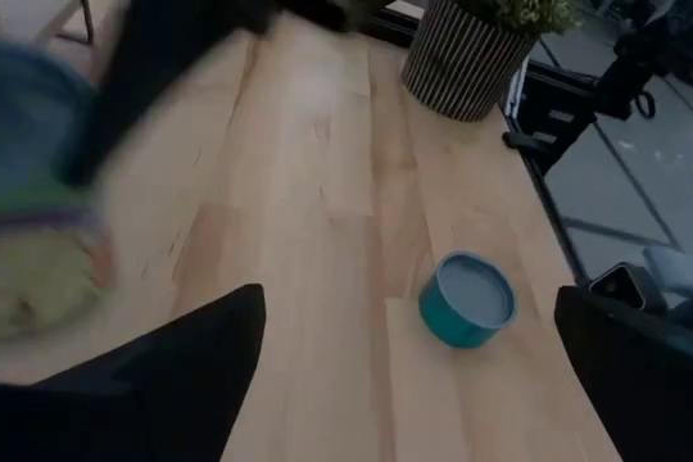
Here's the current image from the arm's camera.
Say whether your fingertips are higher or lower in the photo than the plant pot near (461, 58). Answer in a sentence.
The fingertips are lower in the photo.
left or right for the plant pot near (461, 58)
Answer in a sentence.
In the photo, the plant pot near (461, 58) is found to the right of the gripper.
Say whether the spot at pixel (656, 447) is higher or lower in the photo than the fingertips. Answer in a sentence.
In the photo, the spot at pixel (656, 447) appears lower than the fingertips.
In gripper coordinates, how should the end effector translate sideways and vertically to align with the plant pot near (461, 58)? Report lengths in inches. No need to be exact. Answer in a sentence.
To center the plant pot near (461, 58) on the tool axis, the gripper moves 3 inches right and 3 inches up.
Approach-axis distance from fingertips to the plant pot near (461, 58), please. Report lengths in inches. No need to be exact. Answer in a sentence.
Only counting the approach direction, the plant pot near (461, 58) is forward of the fingertip plane by 16 inches.
